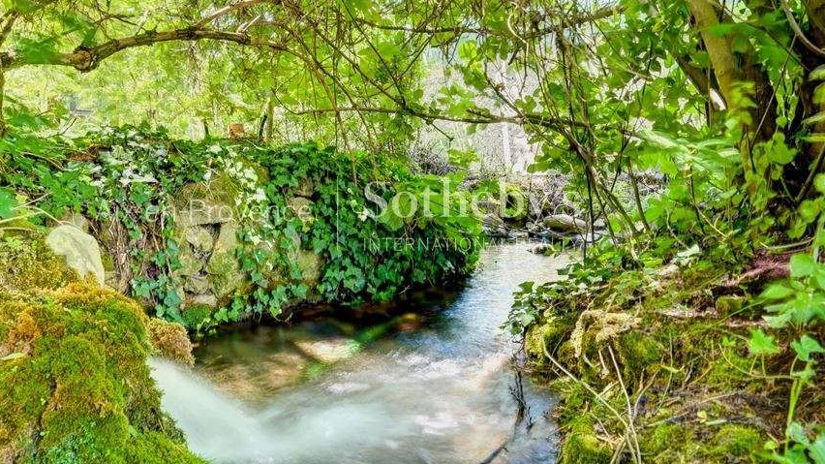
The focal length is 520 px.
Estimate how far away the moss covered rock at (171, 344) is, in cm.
296.9
